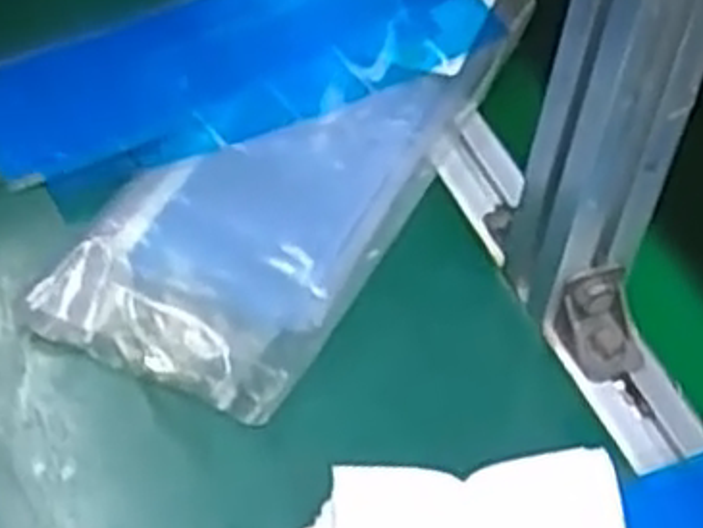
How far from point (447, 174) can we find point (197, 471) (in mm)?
206

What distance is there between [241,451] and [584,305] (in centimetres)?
16.4

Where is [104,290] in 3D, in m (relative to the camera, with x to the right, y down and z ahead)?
(-0.107, 0.011, 0.532)

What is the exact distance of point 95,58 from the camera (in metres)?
0.654

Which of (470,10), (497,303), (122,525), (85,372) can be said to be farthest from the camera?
(470,10)

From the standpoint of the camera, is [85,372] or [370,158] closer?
[85,372]

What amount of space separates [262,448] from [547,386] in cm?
13.8

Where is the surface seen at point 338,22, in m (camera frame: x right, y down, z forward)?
(-0.008, -0.130, 0.677)

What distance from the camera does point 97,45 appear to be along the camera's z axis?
66.4 centimetres

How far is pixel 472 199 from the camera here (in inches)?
24.25

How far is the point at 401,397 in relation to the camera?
21.00 inches

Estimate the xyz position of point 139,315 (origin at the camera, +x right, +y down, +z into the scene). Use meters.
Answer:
(-0.090, 0.022, 0.519)

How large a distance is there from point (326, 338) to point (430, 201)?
0.101m

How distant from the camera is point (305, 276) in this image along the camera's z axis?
21.40 inches

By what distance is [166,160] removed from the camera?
60.4cm

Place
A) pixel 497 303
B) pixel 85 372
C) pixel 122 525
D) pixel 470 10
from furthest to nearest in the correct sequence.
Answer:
pixel 470 10, pixel 497 303, pixel 85 372, pixel 122 525

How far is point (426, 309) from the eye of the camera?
0.566 meters

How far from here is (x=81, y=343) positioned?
523 millimetres

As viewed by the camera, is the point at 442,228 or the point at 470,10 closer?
the point at 442,228

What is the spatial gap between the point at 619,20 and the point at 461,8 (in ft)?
0.749

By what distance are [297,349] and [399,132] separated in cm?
13.9

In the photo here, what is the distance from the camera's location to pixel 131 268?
544 mm
